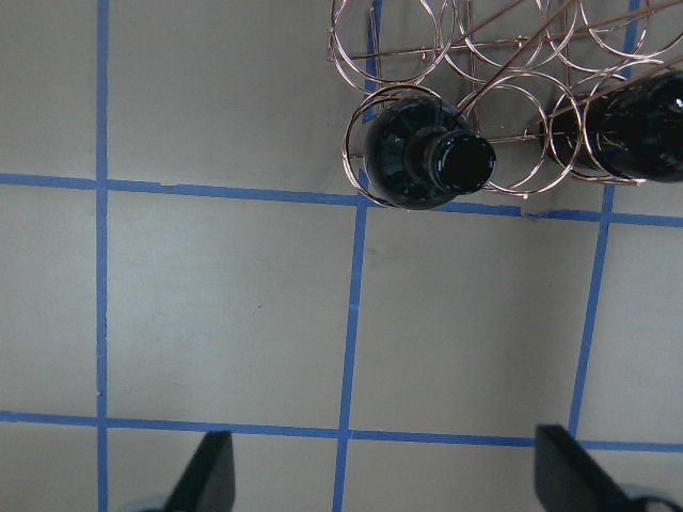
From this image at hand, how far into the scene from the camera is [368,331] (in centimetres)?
49.1

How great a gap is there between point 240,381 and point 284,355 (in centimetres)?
5.2

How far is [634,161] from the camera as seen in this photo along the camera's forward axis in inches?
12.62

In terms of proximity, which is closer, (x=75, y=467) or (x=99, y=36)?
(x=99, y=36)

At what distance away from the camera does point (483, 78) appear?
1.494 feet

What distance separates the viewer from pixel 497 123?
0.46m

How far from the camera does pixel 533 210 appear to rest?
0.48 metres

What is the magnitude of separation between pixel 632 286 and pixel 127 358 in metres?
0.51

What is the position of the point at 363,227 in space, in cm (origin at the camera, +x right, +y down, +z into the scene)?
(1.5, -2.4, 47.4)

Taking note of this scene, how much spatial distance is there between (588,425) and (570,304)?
134mm

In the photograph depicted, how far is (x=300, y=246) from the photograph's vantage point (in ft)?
1.56

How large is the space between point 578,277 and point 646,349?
107 mm

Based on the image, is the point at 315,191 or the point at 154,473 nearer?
the point at 315,191

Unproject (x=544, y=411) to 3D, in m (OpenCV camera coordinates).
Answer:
(0.204, 0.164, 0.511)

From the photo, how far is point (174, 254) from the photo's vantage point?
1.553 feet

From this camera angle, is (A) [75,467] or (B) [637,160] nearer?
(B) [637,160]

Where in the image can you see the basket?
[427, 43]

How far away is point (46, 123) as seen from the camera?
1.477 feet
